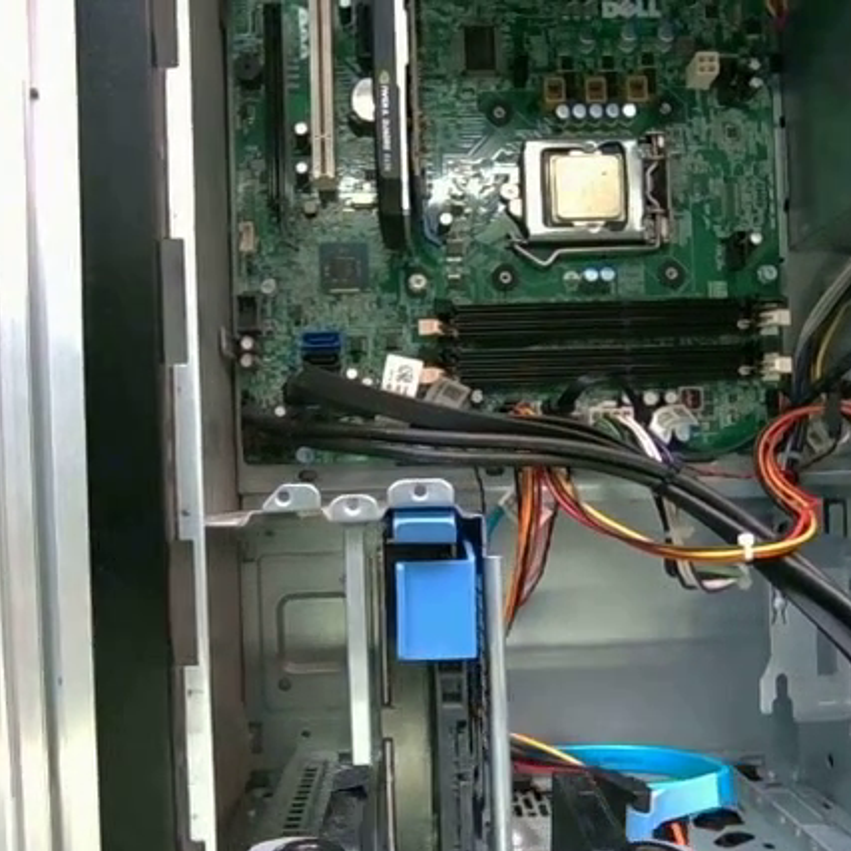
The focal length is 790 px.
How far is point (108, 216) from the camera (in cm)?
19.3
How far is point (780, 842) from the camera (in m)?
0.296
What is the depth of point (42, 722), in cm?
36.6
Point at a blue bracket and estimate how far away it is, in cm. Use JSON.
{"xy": [439, 602], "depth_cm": 21.0}
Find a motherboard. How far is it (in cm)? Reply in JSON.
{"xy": [505, 200], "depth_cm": 35.2}
